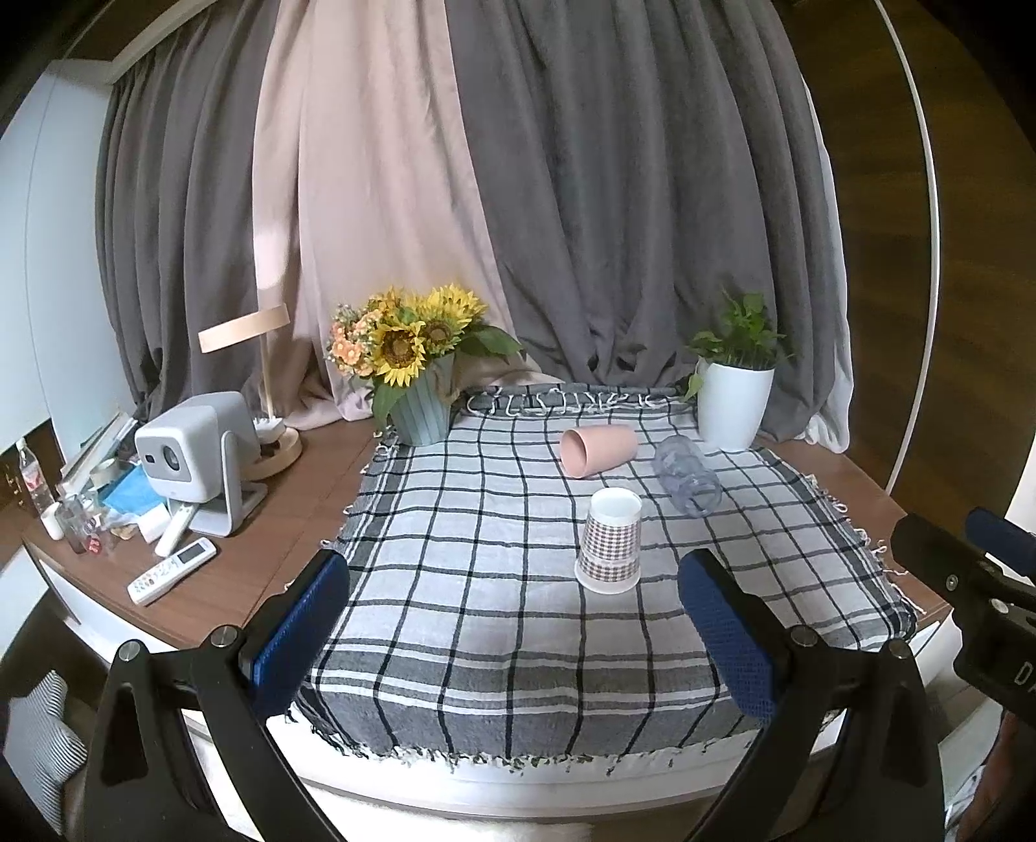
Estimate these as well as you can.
Prompt: For my lab report, what is the width of the pink cup near (597, 451)? Measure in cm. A rough figure will do. Answer in JSON.
Response: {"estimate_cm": 7}

Prompt: What's the spatial distance between the patterned paper cup near (610, 541) and the white plant pot near (732, 405)? Measure in cm. A rough figure will do. Answer in JSON.
Response: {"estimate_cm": 39}

Prompt: I'm curious how long the pink cup near (597, 451) is. Measure in cm. A rough figure will do. Answer in JSON.
Response: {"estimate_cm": 12}

Prompt: How far does the camera sit from the sunflower pot near (421, 415)? Measure in cm. A rough figure will do. Answer in JSON.
Response: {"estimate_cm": 67}

Prompt: What is the direct line distance between the checked cloth near (454, 616) and the sunflower pot near (421, 415)? Measure in cm. A rough figure will do. Answer in JSON.
Response: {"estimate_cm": 39}

